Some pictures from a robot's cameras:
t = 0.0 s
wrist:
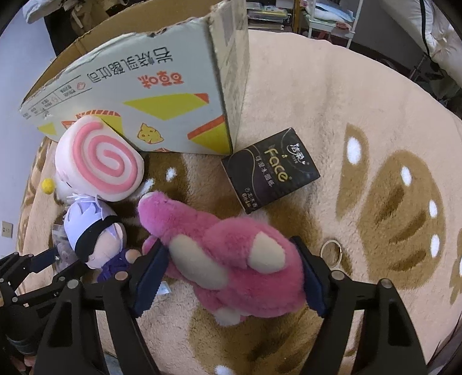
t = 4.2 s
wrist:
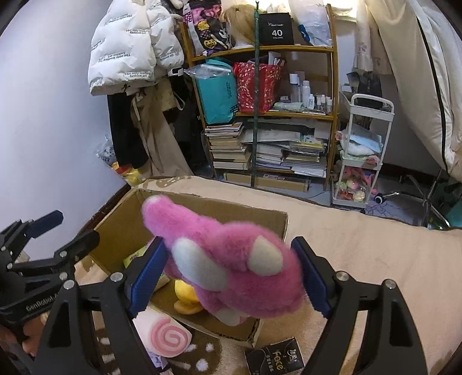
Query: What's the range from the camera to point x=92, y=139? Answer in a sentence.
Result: Seen from the camera, point x=92, y=139 lies at a depth of 87.2 centimeters.
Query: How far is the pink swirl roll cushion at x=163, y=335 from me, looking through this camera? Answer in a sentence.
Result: Looking through the camera, the pink swirl roll cushion at x=163, y=335 is about 14.6 centimeters away.
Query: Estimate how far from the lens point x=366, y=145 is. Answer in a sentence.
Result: In this image, the depth of point x=366, y=145 is roughly 61.5 centimeters.
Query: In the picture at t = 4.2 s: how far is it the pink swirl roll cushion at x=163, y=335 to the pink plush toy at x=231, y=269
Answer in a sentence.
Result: The vector from the pink swirl roll cushion at x=163, y=335 to the pink plush toy at x=231, y=269 has a length of 15.5 centimeters.
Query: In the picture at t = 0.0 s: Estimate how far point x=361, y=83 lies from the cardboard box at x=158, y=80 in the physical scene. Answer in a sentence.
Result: The real-world distance between the cardboard box at x=158, y=80 and point x=361, y=83 is approximately 25.1 centimeters.
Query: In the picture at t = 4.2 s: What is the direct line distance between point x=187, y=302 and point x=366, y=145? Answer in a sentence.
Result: Measured point to point, point x=187, y=302 and point x=366, y=145 are 82.5 centimeters apart.
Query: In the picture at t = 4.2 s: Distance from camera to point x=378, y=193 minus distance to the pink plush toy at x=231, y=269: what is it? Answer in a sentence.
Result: The offset in depth of point x=378, y=193 relative to the pink plush toy at x=231, y=269 is 71.4 centimeters.
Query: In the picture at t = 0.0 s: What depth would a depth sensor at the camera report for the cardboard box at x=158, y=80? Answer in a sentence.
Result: The cardboard box at x=158, y=80 appears at a camera distance of 7.8 centimeters.
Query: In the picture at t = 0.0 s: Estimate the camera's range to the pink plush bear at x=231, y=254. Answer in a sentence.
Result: The estimated depth of the pink plush bear at x=231, y=254 from the camera is 8.4 centimeters.
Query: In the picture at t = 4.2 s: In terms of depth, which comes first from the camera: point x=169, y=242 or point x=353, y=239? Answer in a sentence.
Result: When point x=169, y=242 and point x=353, y=239 are compared by distance to the camera, the closer is point x=169, y=242.
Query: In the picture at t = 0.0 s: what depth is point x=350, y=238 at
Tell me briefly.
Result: Point x=350, y=238 appears at a camera distance of 12.8 centimeters.
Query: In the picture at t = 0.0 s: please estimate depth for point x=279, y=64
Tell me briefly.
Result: The distance from the camera to point x=279, y=64 is 19.2 centimeters.
